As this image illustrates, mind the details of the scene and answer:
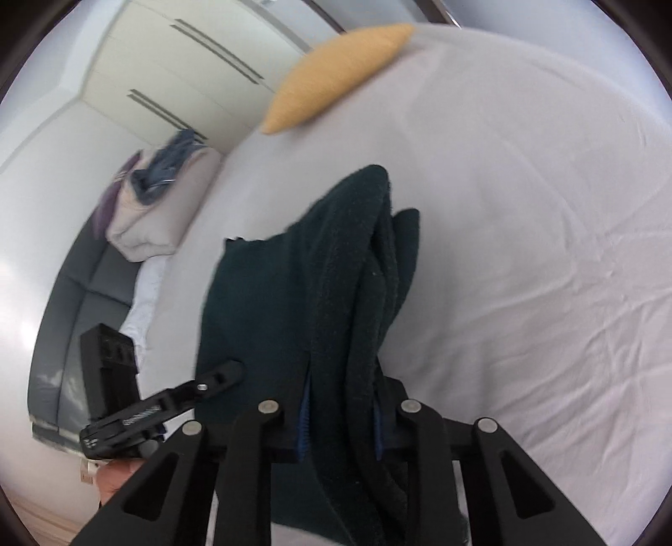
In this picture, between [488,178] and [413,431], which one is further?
[488,178]

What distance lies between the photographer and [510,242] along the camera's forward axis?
0.137m

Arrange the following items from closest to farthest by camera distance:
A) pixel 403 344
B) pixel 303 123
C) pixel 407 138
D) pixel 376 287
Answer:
pixel 376 287, pixel 403 344, pixel 407 138, pixel 303 123

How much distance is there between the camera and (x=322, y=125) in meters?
0.458

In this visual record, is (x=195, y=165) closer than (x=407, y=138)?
No

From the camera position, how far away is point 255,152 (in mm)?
780

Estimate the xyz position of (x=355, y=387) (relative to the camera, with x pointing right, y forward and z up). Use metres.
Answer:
(0.007, 0.089, -0.036)

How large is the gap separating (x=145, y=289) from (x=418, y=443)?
4.548 ft

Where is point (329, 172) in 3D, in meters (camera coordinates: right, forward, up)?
(-0.012, 0.342, 0.165)

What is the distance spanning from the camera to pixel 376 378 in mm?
99

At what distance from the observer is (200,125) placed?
1746mm

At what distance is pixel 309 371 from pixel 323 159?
364 mm

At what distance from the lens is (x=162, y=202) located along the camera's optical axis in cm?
93.7

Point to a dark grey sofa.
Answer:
(84, 294)

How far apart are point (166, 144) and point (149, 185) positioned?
0.956 feet

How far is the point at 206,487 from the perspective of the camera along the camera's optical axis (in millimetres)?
51

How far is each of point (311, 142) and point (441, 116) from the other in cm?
29.2

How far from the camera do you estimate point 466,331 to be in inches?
5.42
